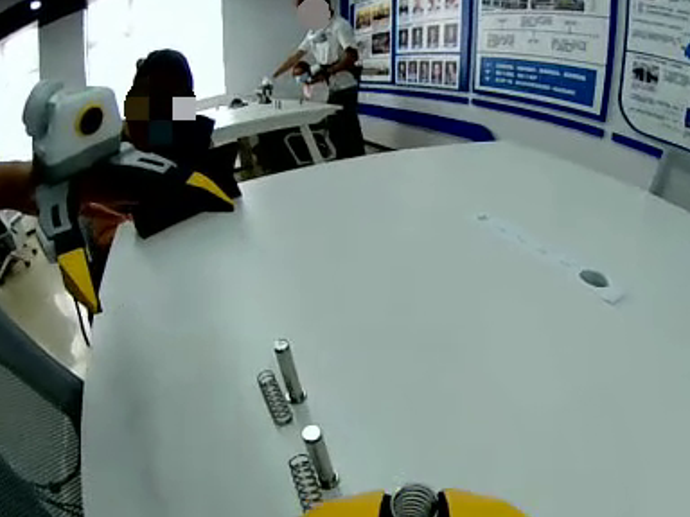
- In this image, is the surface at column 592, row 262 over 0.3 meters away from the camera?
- Yes
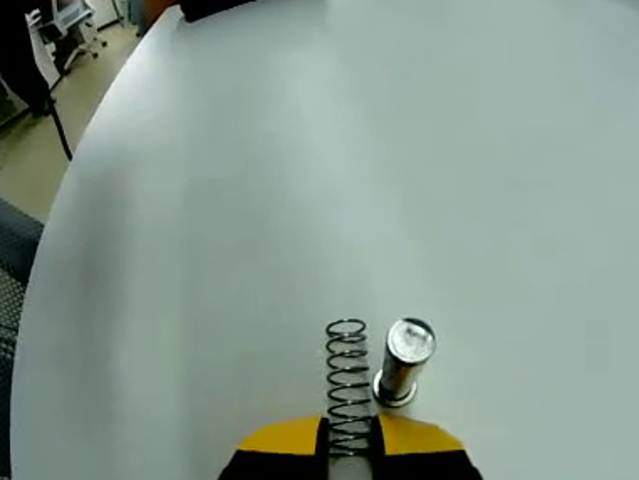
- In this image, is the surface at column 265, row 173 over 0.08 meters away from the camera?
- Yes
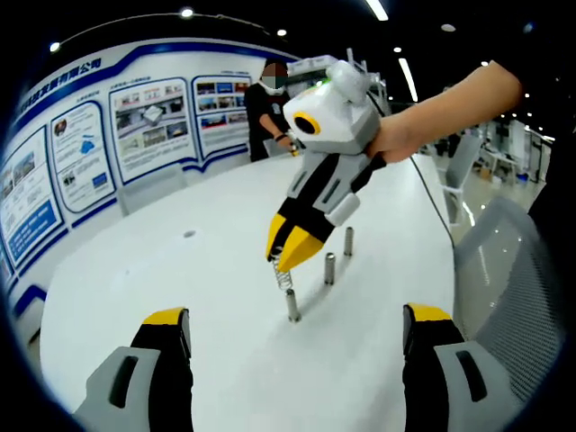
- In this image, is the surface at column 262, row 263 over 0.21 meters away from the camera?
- Yes
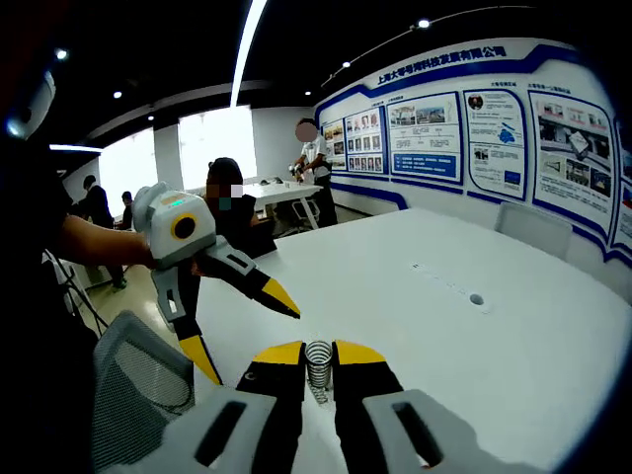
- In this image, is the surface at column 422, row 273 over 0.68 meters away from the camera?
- No
